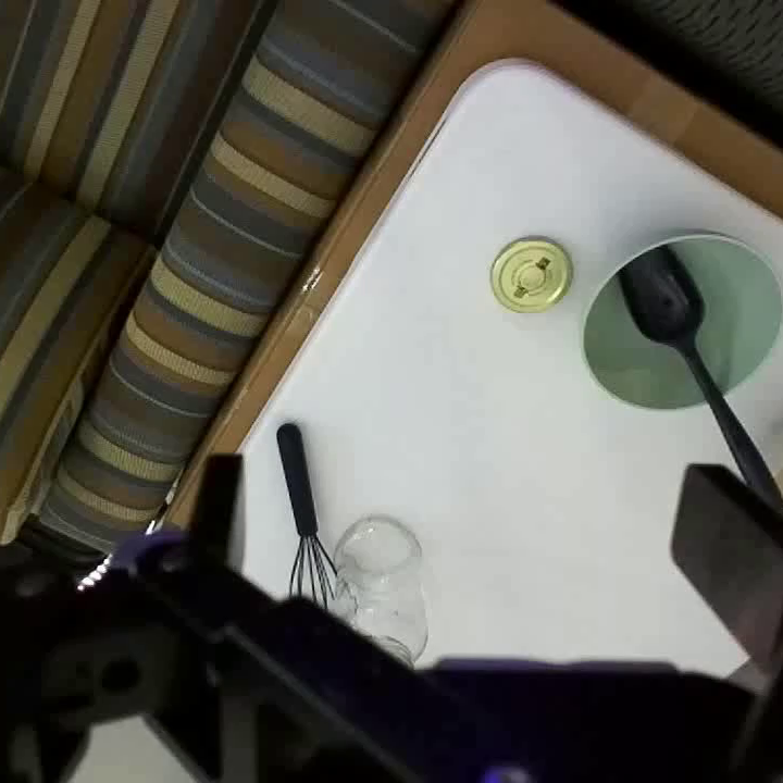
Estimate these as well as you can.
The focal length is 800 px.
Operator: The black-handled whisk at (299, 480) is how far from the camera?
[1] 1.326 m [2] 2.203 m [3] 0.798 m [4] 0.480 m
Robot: 3
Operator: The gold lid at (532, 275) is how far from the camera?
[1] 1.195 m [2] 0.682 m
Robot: 2
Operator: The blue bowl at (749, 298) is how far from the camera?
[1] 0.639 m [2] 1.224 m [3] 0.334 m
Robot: 1
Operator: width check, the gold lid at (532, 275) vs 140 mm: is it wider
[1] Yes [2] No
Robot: 2
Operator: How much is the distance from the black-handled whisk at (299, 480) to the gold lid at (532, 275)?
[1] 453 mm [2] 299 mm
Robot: 2
